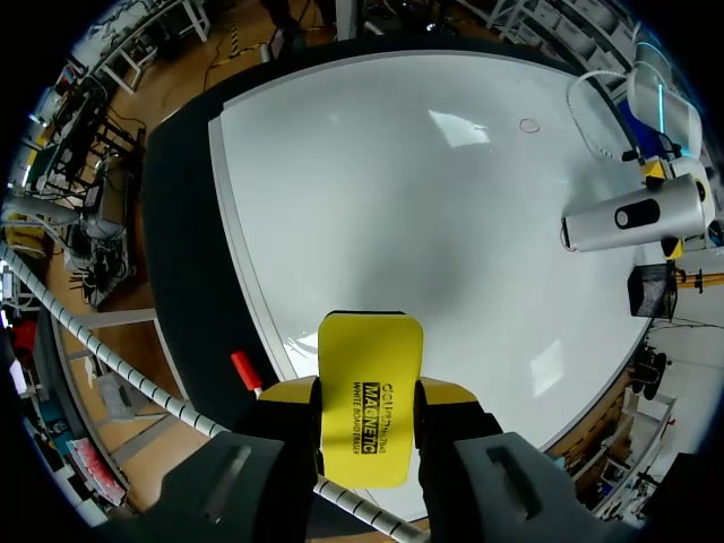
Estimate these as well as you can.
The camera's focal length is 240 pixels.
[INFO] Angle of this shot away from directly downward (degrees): 4
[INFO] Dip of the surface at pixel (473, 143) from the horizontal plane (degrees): 0
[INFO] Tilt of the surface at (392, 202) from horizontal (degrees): 0
